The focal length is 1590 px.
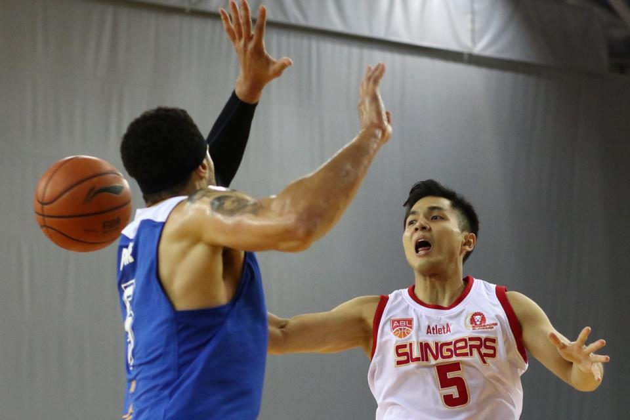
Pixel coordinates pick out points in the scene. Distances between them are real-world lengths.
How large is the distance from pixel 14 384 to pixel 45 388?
267mm

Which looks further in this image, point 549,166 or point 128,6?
point 549,166

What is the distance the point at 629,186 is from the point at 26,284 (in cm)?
786

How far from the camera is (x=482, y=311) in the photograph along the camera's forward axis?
7773 mm

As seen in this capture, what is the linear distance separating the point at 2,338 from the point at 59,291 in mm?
670

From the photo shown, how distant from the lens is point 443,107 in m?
16.2

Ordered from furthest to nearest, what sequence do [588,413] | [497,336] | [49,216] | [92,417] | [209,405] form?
1. [588,413]
2. [92,417]
3. [497,336]
4. [49,216]
5. [209,405]

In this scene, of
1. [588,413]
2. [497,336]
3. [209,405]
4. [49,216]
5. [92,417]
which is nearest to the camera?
[209,405]

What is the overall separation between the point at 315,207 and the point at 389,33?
472 inches

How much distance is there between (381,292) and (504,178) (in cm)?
240

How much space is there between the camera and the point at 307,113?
14.9m

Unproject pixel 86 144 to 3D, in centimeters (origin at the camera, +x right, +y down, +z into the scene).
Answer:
(-188, -54, 1309)

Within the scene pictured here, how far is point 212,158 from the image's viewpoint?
21.2ft

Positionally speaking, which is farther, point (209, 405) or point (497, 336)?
point (497, 336)

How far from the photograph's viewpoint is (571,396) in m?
16.1

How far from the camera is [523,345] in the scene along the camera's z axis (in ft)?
25.0

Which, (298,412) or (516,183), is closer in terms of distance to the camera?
(298,412)

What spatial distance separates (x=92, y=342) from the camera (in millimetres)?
12625

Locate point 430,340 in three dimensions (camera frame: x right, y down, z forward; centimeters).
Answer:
(55, 63, 767)

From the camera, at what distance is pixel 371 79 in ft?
15.9

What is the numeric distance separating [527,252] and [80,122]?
17.6 feet

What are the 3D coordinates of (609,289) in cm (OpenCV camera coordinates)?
(316, 85, 1703)

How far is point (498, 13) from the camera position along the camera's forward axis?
16.9 meters
